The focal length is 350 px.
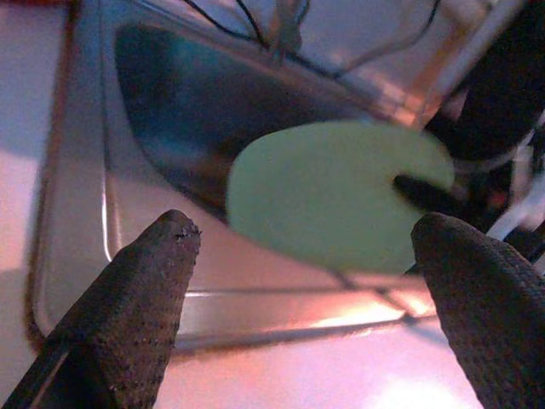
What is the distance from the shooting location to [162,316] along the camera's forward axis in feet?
0.25

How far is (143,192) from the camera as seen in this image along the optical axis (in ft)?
0.54

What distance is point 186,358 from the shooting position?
0.12 meters

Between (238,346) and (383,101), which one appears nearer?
(238,346)

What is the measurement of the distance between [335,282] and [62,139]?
0.16 metres

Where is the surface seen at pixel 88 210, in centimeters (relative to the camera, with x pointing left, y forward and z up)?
(7.7, 14.2, -0.1)

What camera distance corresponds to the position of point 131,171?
171mm

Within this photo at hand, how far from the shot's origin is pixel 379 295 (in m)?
0.21

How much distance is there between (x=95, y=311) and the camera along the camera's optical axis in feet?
0.20

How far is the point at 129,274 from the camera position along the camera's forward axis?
0.07m

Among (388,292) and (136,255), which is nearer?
(136,255)

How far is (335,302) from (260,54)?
378mm

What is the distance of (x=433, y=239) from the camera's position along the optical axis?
9.2 cm

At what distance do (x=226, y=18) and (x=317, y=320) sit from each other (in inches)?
17.39

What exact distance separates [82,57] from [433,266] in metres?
0.24

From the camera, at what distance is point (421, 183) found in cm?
31.4

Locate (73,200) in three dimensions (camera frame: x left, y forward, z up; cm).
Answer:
(8.3, 14.2, 0.3)

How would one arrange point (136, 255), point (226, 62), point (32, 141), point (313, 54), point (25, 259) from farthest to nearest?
1. point (313, 54)
2. point (226, 62)
3. point (32, 141)
4. point (25, 259)
5. point (136, 255)

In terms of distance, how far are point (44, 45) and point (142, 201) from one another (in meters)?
0.14

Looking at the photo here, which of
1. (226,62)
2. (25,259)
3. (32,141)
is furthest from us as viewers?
(226,62)

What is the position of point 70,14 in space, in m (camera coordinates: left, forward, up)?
(0.155, 0.260, 0.144)

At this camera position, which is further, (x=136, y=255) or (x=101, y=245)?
(x=101, y=245)

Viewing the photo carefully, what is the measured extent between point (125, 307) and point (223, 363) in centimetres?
8.0
